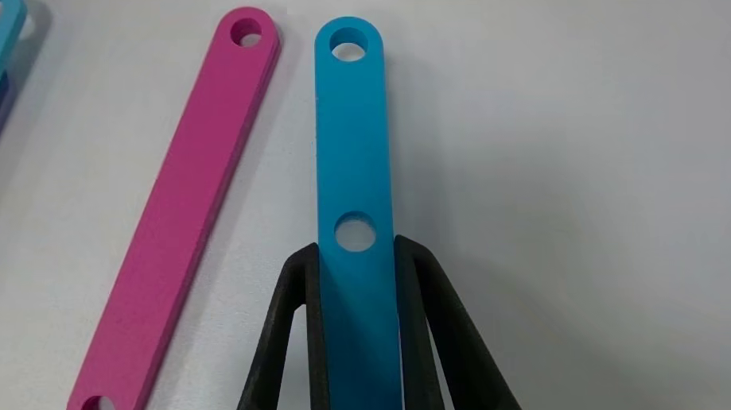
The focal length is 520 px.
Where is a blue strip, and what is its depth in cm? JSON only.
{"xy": [353, 150], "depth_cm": 12.9}
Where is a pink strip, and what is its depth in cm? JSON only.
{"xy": [208, 142], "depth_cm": 14.5}
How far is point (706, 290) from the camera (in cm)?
13.4
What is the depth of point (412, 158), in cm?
14.6
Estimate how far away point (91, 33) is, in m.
0.161
